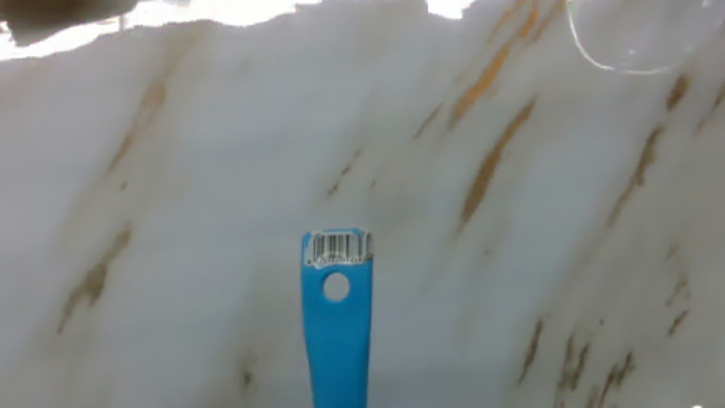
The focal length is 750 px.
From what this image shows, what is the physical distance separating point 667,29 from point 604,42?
3.1 cm

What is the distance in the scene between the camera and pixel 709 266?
1.085ft

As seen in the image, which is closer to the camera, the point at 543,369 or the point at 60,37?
the point at 543,369

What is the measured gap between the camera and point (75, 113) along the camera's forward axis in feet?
1.15

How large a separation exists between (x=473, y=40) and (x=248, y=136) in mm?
116

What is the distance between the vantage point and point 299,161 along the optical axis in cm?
34.5

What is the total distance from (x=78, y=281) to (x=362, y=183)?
0.439 ft

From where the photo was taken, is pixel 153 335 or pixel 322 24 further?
pixel 322 24

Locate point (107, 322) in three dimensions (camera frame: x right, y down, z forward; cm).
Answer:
(-11.2, 5.2, 32.6)

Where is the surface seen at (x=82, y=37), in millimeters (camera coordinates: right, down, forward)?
(-134, -80, 361)

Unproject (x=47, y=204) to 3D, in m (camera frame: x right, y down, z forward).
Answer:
(-0.143, 0.000, 0.340)

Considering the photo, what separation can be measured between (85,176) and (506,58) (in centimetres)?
20.3

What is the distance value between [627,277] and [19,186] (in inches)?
10.88

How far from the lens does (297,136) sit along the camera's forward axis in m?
0.35

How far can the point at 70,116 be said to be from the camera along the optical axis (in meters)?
0.35

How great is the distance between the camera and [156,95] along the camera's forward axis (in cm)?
35.3

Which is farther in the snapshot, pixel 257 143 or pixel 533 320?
pixel 257 143

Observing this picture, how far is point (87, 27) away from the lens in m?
0.36

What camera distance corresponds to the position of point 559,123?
13.71 inches

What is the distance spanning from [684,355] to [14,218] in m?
0.30

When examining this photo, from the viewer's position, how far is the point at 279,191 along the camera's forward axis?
0.34 m
